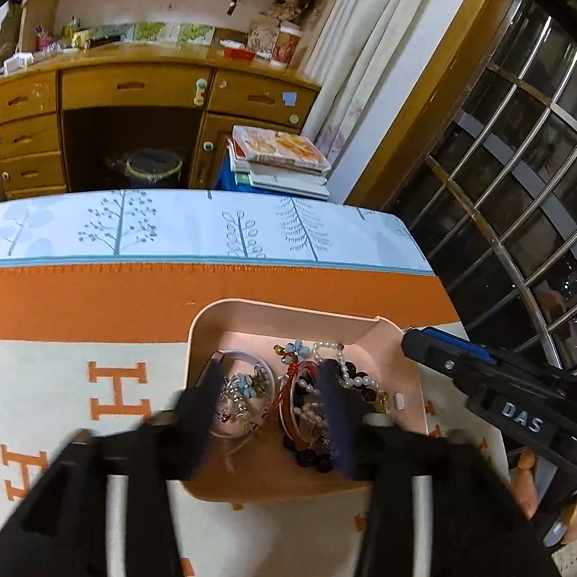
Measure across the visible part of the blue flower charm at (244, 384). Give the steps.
Actual size ≈ 2.1 cm
Edges: (237, 374), (254, 397)
Size in the image = √((254 − 237)² + (397 − 374)²) = 29 px
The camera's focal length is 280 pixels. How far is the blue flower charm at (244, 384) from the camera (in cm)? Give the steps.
Distance = focal length × actual size / size in the image = 280 × 2.1 / 29 = 20.3 cm
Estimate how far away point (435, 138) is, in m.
0.594
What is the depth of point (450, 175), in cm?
58.1
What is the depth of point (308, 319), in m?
0.208
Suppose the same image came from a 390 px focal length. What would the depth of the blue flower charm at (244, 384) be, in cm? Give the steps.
Distance = focal length × actual size / size in the image = 390 × 2.1 / 29 = 28.2 cm
